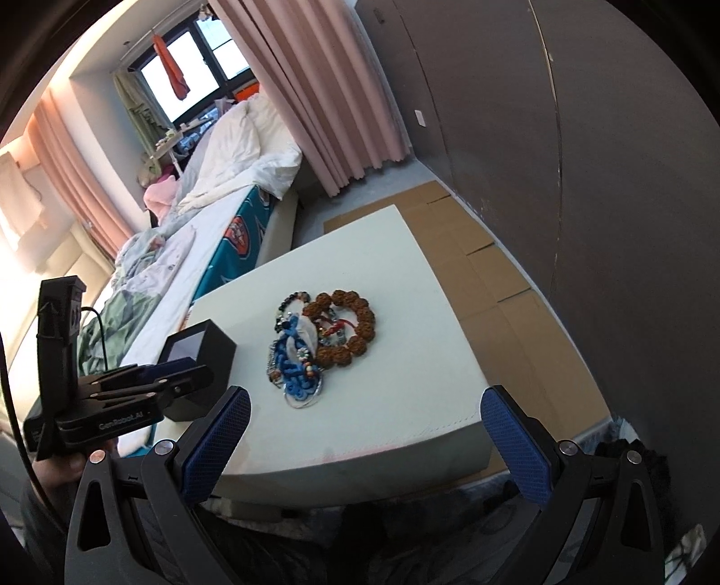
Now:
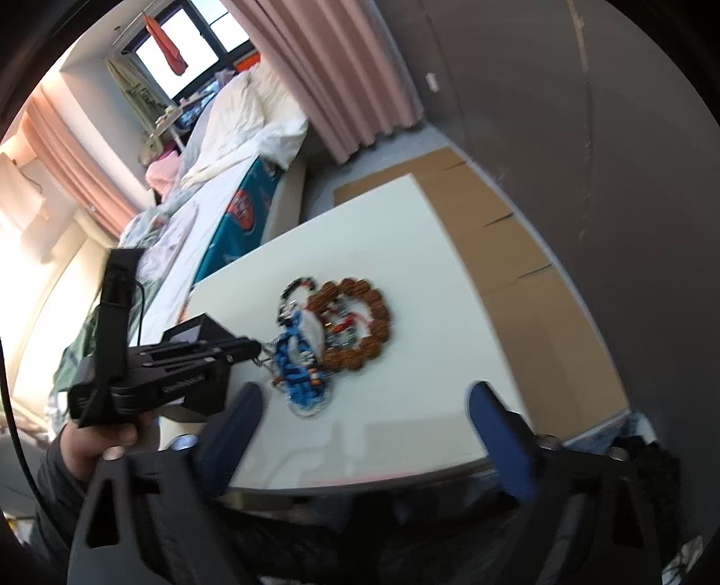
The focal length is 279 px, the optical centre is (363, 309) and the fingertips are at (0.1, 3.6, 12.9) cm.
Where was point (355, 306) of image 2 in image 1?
[343, 315]
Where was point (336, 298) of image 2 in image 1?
[328, 307]
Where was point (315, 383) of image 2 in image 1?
[310, 375]
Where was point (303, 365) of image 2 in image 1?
[299, 360]
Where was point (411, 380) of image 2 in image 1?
[392, 371]
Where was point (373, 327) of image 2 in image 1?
[359, 328]
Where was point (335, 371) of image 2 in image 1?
[325, 368]
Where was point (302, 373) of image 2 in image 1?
[298, 368]
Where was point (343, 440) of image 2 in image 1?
[333, 426]
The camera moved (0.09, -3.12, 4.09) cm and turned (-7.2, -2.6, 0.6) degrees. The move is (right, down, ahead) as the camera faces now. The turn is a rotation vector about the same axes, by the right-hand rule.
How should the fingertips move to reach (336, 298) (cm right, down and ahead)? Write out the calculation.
In image 1: (328, 307)
Lens distortion: small
Corrected for the turn = (328, 307) rotated by (7.2, 2.6, -0.6) degrees = (340, 272)
Shift in y = 272 - 298 = -26 px
Pixels from centre = 272 - 309 = -37 px
Depth = (focal length * move down - pixels from centre * move ahead) / shift = (279 * (-3.12) - (-37) * 4.09) / (-26) = (-870.48 - (-151.33)) / (-26) = -719.15 / (-26) = 27.7 cm
Right of the camera = (x - centre x) * depth / focal length = (336 - 363) * 27.7 / 279 = -2.7 cm
Down from the camera = (y - centre y) * depth / focal length = (298 - 309) * 27.7 / 279 = -1.1 cm
From the fingertips = (right, down, depth) - fingertips = (-2.7, -1.1, 27.7) - (0.1, 3.6, 12.9) = (-2.8, -4.7, 14.8) cm
Is that point where the fingertips would close? no
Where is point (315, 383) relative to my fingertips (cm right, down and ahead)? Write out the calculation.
In image 1: (310, 375)
Lens distortion: small
Corrected for the turn = (310, 375) rotated by (7.2, 2.6, -0.6) degrees = (325, 339)
Shift in y = 339 - 383 = -44 px
Pixels from centre = 339 - 309 = 30 px
Depth = (focal length * move down - pixels from centre * move ahead) / shift = (279 * (-3.12) - 30 * 4.09) / (-44) = (-870.48 - 122.7) / (-44) = -993.18 / (-44) = 22.6 cm
Right of the camera ≈ -4.1 cm
Down from the camera ≈ 6.2 cm
From the fingertips = (right, down, depth) - fingertips = (-4.1, 6.2, 22.6) - (0.1, 3.6, 12.9) = (-4.2, 2.6, 9.7) cm
Is that point where the fingertips would close? no
